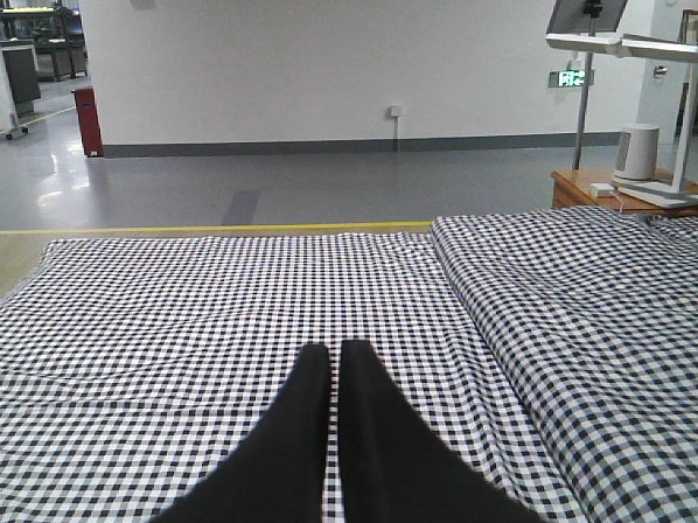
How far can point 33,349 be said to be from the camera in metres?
1.005

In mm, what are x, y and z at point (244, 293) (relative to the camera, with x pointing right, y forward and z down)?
(-217, 1201, 67)

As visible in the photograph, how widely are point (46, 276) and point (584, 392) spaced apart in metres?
1.118

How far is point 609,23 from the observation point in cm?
215.9

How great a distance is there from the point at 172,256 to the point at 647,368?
103.6 cm

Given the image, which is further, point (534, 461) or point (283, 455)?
point (534, 461)

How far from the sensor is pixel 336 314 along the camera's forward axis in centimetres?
111.9

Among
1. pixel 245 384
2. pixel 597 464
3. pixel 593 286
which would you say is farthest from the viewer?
pixel 593 286

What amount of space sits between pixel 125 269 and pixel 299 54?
337.4cm

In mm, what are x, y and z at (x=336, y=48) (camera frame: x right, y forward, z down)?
(-92, 4302, -1606)

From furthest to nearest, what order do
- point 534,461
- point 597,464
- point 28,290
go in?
point 28,290 > point 534,461 > point 597,464

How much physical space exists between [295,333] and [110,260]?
592mm

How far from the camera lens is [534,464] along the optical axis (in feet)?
2.420

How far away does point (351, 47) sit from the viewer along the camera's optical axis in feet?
14.134

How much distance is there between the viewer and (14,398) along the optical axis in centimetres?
87.7

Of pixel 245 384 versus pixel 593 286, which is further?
pixel 593 286

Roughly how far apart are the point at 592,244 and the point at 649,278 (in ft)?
0.449

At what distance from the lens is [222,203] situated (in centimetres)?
342.6

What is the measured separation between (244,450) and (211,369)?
35.31 inches

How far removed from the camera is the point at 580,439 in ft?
2.333

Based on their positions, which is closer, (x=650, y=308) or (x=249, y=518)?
(x=249, y=518)

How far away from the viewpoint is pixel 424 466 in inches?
3.03

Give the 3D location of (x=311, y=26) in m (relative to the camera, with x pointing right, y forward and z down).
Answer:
(-0.281, 4.220, -1.742)
